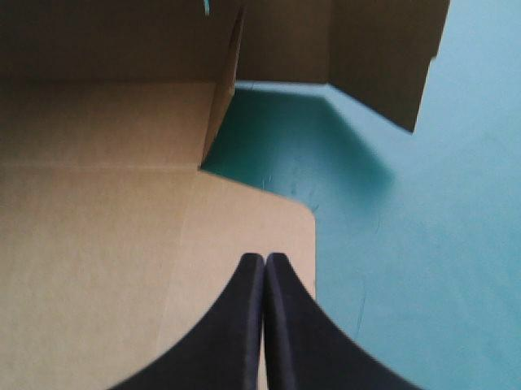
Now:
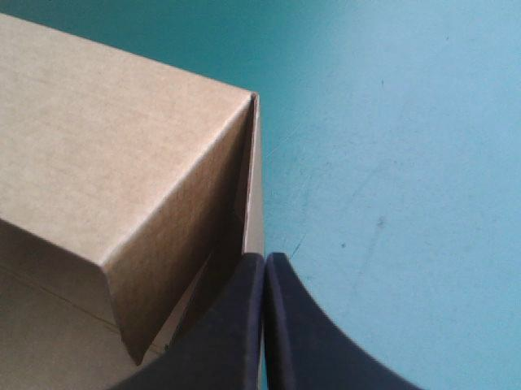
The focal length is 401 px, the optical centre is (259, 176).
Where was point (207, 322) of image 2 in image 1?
on the gripper
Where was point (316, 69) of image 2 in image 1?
out of view
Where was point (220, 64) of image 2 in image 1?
out of view
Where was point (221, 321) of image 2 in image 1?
on the gripper
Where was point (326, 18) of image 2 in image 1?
out of view
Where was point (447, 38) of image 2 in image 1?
out of view
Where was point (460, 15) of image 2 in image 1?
out of view
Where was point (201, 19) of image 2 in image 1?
out of view
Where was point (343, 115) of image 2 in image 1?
out of view
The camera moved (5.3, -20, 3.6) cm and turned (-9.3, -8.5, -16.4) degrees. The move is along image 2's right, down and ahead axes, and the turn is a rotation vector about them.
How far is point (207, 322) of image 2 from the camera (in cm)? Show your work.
In image 1: it moves with the camera, so can't triangulate
Estimated depth ≈ 8.1 cm
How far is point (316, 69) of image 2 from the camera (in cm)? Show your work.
In image 1: out of view, so can't triangulate
Estimated depth ≈ 40.2 cm
